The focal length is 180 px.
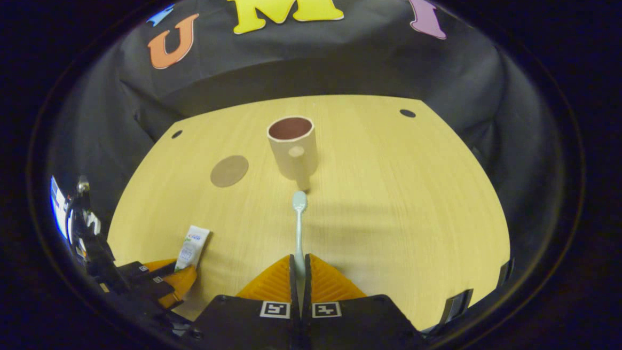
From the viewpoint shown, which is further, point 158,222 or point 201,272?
point 158,222

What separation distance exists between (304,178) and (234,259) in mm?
178

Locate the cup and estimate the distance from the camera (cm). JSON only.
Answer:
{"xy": [292, 147], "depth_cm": 24.4}

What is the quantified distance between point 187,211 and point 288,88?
50.6cm

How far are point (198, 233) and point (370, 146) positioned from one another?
1.258ft

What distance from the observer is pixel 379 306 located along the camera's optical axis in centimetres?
5.8

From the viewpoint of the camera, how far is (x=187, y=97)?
1.638 feet

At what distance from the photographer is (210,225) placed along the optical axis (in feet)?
0.85

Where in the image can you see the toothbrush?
(298, 226)

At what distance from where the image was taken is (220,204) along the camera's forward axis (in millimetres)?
287

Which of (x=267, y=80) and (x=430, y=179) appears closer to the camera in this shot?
(x=430, y=179)

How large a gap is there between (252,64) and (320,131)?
13.54 inches

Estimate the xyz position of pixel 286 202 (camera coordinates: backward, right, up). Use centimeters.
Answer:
(-28.0, -3.9, -5.0)

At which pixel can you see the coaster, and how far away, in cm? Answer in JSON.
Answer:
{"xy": [228, 170], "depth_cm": 34.7}

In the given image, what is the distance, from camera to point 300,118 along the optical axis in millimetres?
276

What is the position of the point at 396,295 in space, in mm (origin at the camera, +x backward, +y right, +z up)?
(-160, 120, -177)

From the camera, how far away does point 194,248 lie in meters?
0.21

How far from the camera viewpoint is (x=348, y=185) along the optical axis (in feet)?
0.97

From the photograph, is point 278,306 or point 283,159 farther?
point 283,159

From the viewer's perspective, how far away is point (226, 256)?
0.714 ft
